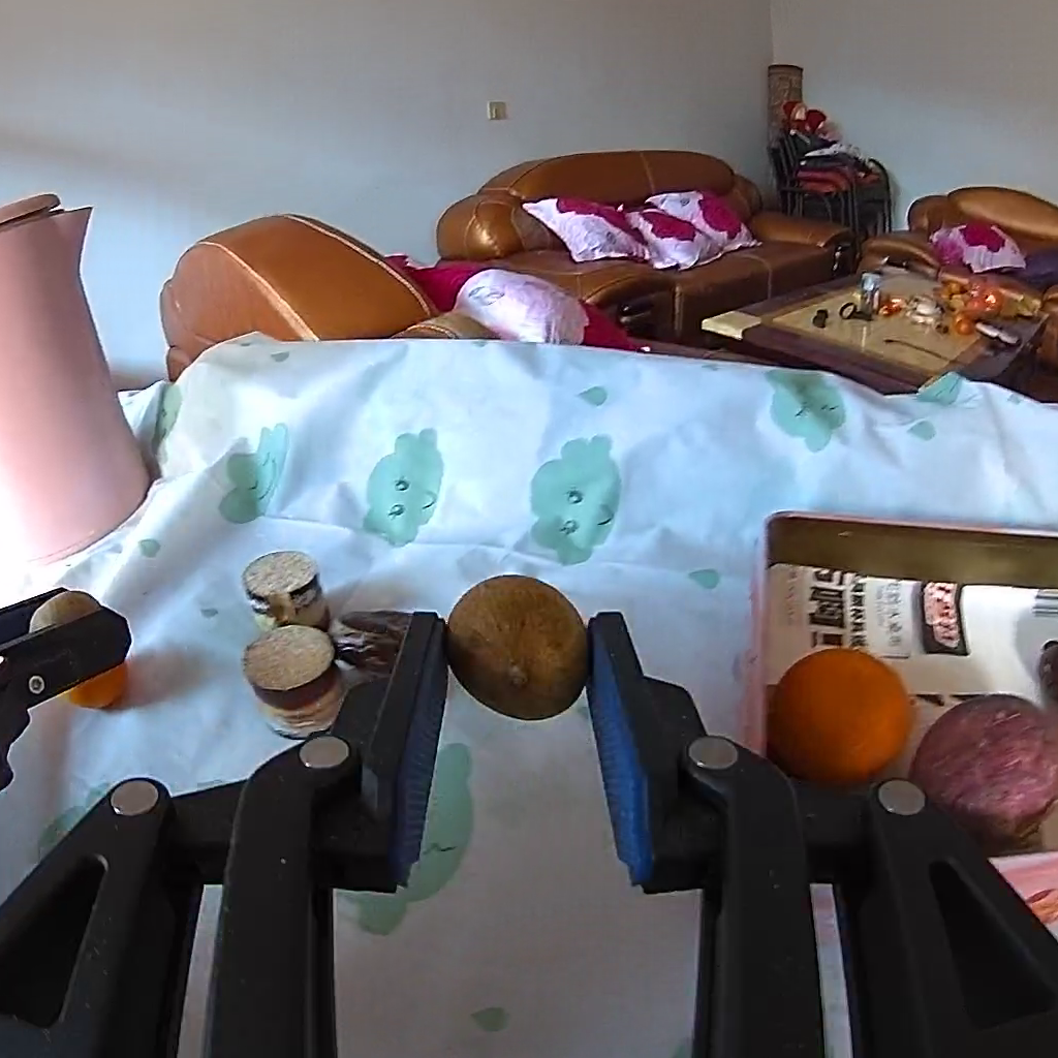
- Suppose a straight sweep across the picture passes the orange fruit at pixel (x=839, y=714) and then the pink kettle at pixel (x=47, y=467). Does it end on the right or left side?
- Left.
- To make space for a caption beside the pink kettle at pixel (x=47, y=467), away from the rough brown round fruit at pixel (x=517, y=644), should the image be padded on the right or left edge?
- Left.
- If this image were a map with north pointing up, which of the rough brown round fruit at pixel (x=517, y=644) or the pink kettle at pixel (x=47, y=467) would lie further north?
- The pink kettle.
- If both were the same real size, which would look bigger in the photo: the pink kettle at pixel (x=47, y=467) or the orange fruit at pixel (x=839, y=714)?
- The orange fruit.
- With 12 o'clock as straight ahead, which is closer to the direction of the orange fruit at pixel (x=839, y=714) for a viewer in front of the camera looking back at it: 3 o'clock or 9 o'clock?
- 9 o'clock.
